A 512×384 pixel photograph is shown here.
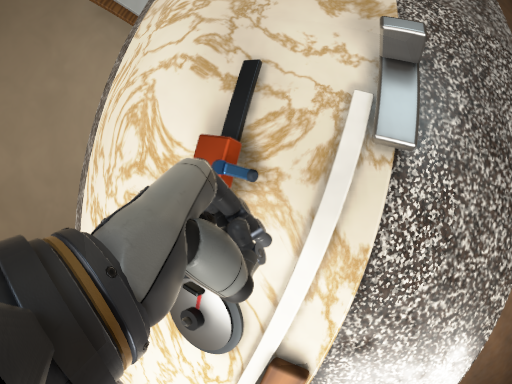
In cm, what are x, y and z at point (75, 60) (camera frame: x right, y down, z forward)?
(-158.4, -115.4, 123.9)

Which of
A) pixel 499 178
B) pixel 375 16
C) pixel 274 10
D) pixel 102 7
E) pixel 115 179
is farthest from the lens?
pixel 102 7

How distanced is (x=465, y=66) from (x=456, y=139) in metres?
0.151

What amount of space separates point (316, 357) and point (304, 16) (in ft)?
1.895

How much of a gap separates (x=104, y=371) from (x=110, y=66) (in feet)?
7.890

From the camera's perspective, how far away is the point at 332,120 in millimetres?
285

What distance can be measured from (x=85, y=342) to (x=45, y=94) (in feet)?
7.164

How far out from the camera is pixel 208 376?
0.344 metres

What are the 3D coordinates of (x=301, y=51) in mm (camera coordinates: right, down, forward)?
(76, -233, 312)

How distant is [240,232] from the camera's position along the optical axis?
14.8 cm

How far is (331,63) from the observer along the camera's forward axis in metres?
0.289

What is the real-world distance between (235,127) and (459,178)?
359 mm

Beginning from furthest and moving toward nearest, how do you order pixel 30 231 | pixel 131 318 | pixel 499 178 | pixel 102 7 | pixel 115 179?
pixel 30 231 > pixel 102 7 > pixel 115 179 > pixel 499 178 > pixel 131 318

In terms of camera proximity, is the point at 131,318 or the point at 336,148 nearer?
the point at 131,318

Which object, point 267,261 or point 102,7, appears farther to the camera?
point 102,7

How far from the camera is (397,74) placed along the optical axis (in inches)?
8.75

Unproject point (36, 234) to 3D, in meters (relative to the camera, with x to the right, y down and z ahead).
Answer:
(-1.983, 0.384, 1.273)

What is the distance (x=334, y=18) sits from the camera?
0.288 metres

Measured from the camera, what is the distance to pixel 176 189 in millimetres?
101

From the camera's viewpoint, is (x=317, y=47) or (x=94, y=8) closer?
(x=317, y=47)

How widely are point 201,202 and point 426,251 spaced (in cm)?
31.5

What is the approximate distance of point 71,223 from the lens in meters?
1.613

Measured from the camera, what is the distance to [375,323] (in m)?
0.266
